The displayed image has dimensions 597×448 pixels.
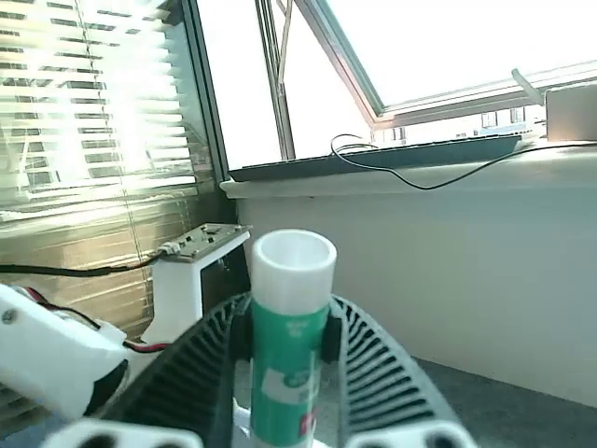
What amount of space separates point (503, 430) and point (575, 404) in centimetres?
8.9

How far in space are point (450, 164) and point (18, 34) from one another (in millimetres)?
607

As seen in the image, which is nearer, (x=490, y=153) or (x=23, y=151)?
(x=490, y=153)

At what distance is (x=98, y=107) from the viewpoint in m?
0.66

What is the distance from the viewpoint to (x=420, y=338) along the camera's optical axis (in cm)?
57.3

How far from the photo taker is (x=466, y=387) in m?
0.50

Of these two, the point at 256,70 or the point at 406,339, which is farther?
the point at 256,70

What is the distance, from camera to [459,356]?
1.762 feet

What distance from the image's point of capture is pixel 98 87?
2.160 feet

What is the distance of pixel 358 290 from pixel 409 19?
0.56m

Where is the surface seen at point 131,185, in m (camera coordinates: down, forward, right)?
(-0.066, 0.708, -0.298)

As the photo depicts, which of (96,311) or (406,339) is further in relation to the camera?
(96,311)

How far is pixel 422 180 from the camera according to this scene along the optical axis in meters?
0.46

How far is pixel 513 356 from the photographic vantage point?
0.49m

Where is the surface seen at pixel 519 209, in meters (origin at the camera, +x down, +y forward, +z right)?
(-0.016, 0.442, 0.219)

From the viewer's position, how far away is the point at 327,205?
635 mm

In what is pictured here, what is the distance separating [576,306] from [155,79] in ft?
2.27
